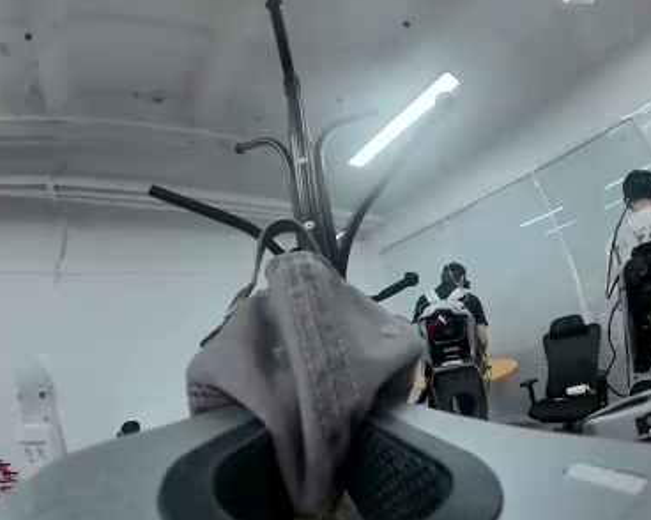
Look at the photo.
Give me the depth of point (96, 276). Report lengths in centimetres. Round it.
I'd estimate 208 cm.

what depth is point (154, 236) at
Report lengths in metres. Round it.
Somewhere near 2.53 m.

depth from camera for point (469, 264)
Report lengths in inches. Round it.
About 112 in.

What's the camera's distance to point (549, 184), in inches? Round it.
Point (549, 184) sits about 85 in away.

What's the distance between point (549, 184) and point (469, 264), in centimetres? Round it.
About 120 cm, straight-line.

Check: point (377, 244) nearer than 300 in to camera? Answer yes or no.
Yes.

